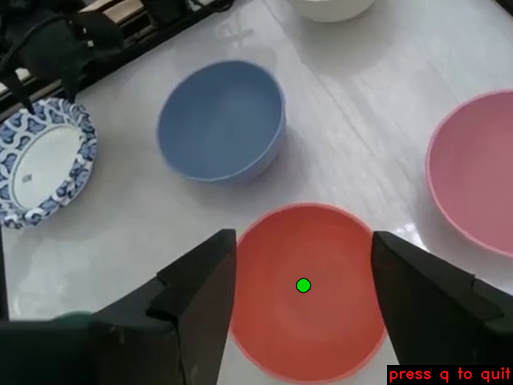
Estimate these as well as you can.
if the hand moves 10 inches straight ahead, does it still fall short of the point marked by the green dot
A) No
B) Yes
A) No
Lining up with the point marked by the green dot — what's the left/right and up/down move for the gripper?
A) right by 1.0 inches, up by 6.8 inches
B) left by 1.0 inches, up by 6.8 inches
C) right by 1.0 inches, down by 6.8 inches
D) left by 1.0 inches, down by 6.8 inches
C) right by 1.0 inches, down by 6.8 inches
